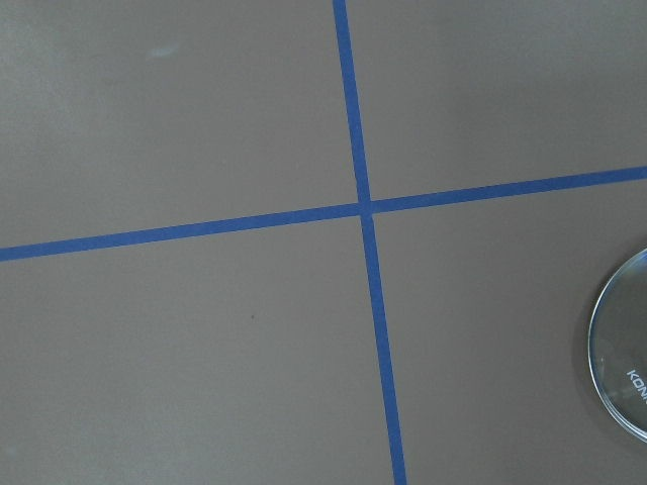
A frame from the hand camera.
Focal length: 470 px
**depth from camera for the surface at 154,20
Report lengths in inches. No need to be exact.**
15 in

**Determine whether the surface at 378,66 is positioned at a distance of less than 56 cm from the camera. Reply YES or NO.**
YES

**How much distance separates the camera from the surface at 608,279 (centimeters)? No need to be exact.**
38 cm

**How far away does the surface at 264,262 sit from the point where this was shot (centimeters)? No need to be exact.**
38 cm

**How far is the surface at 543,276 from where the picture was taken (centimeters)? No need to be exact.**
38 cm

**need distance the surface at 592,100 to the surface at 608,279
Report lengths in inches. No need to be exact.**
6 in

